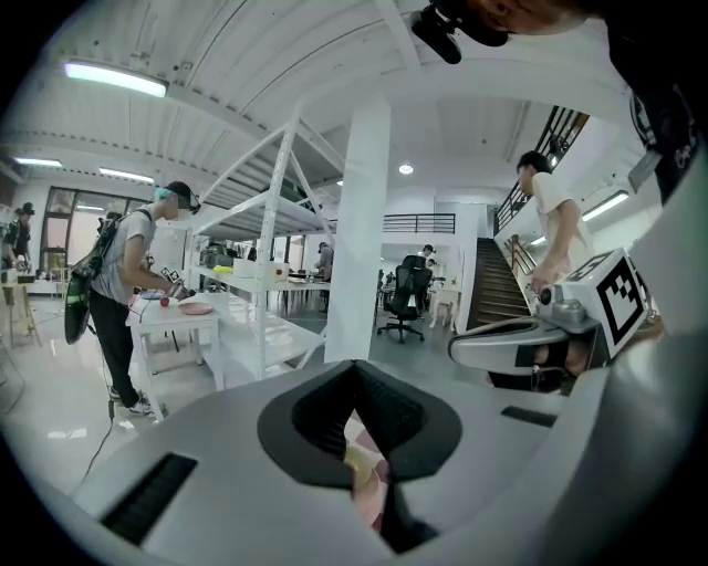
the point at (451,290) depth (from camera) - 2.71 metres.
the point at (388,363) depth estimate - 1.56 metres.
line length the point at (423,271) to the point at (222,265) - 2.27 metres.
closer: the point at (337,239) or the point at (423,271) - The point at (337,239).
depth to the point at (222,265) - 1.43 metres.
the point at (388,363) → the point at (451,290) length - 1.94 metres.
dist the point at (220,266) to the point at (337,239) - 0.91 metres.
